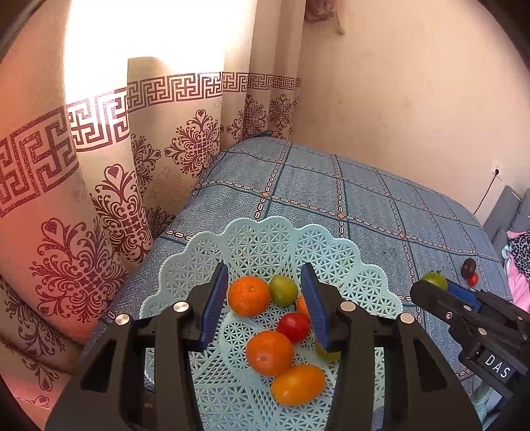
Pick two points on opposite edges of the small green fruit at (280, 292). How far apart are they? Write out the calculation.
True size ≈ 2.9 cm
Endpoints: (274, 303), (290, 278)
Apparent size = √((290 - 274)² + (303 - 278)²) = 30 px
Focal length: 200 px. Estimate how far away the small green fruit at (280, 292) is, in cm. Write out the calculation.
Depth = focal length · true size / apparent size = 200 · 2.9 / 30 = 19.3 cm
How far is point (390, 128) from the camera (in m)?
0.906
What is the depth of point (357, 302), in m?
0.180
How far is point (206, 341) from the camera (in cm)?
6.5
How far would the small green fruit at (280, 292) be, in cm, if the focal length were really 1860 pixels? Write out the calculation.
Depth = focal length · true size / apparent size = 1860 · 2.9 / 30 = 179.8 cm
